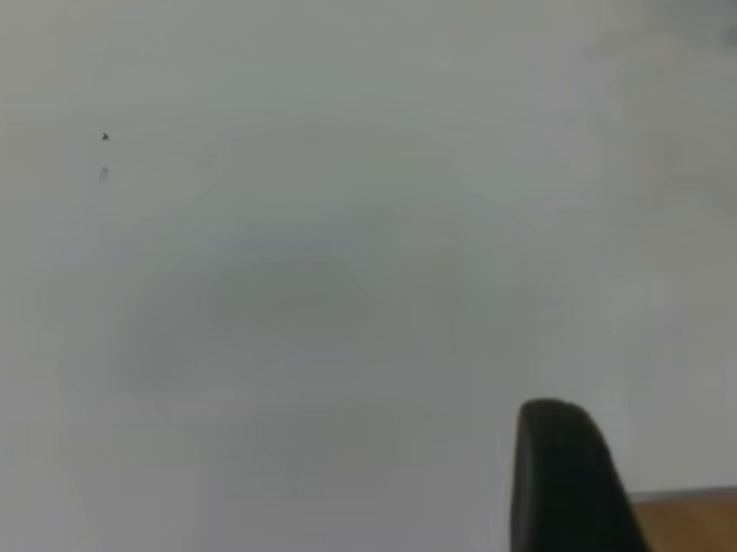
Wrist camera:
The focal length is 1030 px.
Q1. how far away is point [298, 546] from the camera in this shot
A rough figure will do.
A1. 458 mm

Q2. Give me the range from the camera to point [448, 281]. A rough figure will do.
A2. 507 mm

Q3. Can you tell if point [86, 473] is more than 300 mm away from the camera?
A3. yep

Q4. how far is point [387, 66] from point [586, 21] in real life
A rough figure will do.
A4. 113 mm

